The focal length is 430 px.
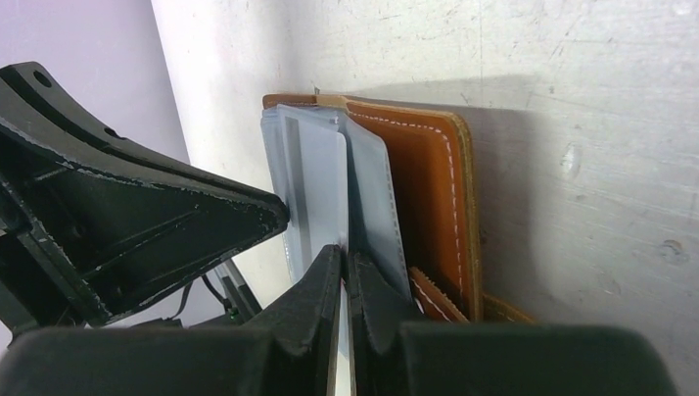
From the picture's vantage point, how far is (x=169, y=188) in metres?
0.166

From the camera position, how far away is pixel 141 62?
63.8 centimetres

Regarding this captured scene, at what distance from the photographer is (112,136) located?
178 millimetres

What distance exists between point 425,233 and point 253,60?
0.550 ft

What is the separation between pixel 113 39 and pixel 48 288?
1.891ft

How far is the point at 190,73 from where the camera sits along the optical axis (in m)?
0.446

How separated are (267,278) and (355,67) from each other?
0.274 meters

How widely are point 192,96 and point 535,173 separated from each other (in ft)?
1.522

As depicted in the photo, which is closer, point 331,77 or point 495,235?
point 495,235

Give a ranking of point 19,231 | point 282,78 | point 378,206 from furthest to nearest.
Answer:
point 282,78 > point 19,231 > point 378,206

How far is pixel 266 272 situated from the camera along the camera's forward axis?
1.234 ft

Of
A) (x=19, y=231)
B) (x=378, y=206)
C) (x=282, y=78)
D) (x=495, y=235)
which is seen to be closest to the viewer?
(x=495, y=235)

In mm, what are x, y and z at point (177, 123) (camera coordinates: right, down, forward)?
(-275, -120, 681)

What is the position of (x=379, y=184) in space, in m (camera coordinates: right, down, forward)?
(0.008, -0.004, 0.117)

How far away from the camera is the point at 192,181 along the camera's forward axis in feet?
0.576

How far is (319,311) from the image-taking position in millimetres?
88

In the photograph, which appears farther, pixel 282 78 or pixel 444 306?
pixel 282 78

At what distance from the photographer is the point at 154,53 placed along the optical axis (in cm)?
64.3

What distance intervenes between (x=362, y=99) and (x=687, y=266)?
3.87 inches

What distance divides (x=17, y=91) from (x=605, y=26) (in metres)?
0.190

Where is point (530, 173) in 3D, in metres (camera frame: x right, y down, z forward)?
(0.037, -0.005, 0.086)

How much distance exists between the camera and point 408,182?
11.3 cm

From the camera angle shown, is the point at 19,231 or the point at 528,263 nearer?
the point at 528,263
